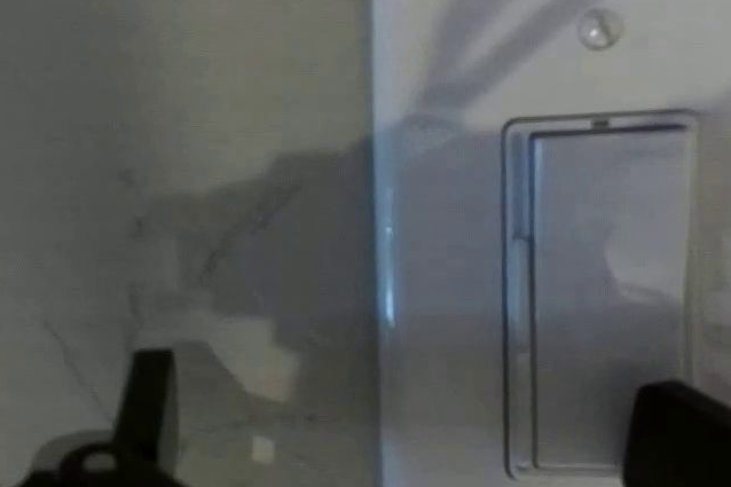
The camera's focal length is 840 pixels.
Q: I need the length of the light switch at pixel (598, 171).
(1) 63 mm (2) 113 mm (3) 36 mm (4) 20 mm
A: (1) 63 mm
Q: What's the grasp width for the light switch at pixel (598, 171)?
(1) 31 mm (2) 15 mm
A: (1) 31 mm
